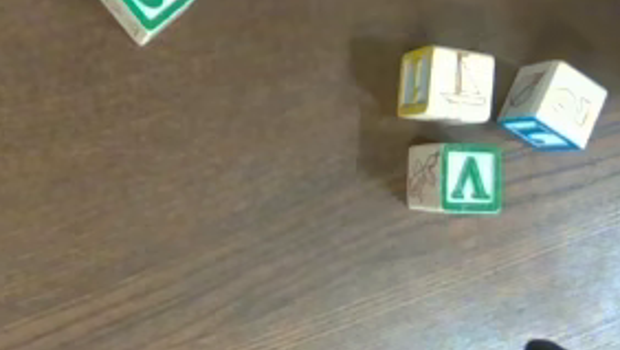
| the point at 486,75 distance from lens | 0.328 m |
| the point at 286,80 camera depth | 0.328 m |
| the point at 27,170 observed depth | 0.288 m |
